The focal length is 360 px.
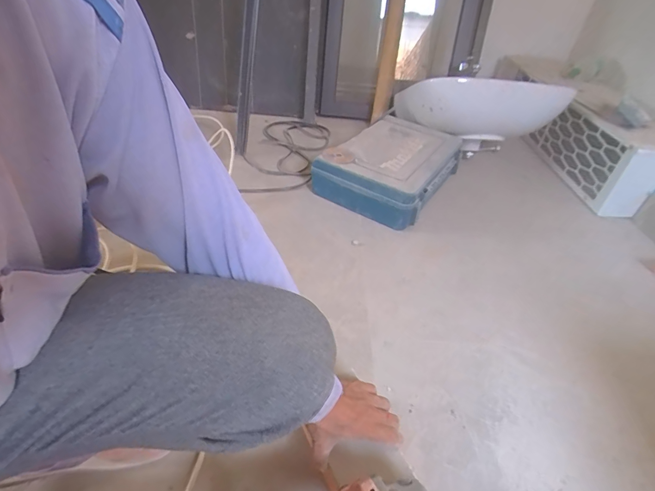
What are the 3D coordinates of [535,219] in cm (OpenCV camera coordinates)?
(58.7, -7.2, 101.7)

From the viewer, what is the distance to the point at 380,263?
84.5 cm

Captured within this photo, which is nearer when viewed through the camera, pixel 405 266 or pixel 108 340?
pixel 108 340

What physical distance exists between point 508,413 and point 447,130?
838mm

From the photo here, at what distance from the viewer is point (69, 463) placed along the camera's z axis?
18.17 inches

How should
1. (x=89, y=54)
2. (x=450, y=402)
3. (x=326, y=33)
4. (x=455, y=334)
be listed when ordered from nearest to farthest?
(x=89, y=54)
(x=450, y=402)
(x=455, y=334)
(x=326, y=33)

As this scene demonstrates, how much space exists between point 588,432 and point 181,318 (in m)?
0.66

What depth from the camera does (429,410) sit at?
1.952 feet

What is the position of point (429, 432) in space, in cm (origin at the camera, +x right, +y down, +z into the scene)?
(16.1, 29.4, 56.7)

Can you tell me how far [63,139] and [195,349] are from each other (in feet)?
0.53

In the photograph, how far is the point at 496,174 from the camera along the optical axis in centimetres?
123.7

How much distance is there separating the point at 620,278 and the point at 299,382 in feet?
3.39

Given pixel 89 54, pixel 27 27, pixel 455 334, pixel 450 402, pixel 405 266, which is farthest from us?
pixel 405 266

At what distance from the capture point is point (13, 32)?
0.16 meters

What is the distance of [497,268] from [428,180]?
277 mm

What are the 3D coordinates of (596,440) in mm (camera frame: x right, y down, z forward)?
(429, 312, 577)

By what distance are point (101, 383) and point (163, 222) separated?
0.13 m

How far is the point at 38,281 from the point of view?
0.708 feet

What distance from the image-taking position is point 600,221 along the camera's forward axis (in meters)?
1.02

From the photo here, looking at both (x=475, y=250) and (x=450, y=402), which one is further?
(x=475, y=250)

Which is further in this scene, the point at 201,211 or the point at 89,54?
the point at 201,211

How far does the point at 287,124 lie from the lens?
1.30 metres

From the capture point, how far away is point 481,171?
1150 millimetres
